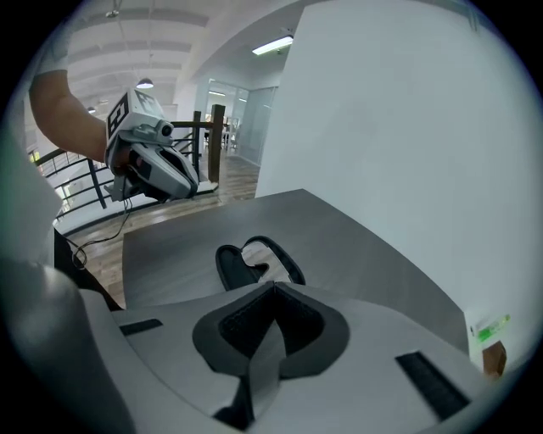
depth reading for the case at (x=231, y=266) - 22.5 centimeters
depth reading for the spot at (x=158, y=172) - 10.3 centimeters
depth reading for the spot at (x=265, y=158) - 85.3 centimeters
depth reading for the spot at (x=252, y=146) - 360.0 centimeters
